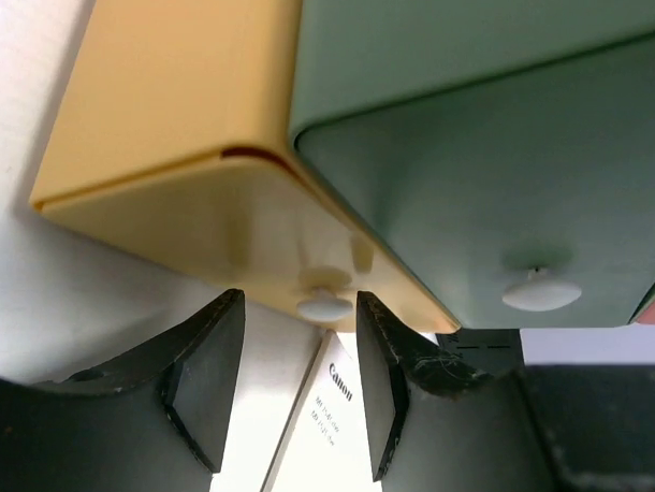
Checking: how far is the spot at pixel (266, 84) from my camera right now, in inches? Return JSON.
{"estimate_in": 2.9}
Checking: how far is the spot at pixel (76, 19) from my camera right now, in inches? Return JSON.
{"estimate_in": 4.8}
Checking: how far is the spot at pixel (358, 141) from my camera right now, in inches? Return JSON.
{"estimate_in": 2.7}
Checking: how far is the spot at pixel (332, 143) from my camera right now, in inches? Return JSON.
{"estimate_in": 2.7}
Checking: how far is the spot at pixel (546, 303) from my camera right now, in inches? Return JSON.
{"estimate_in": 5.0}
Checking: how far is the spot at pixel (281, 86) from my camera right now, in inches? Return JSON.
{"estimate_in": 2.9}
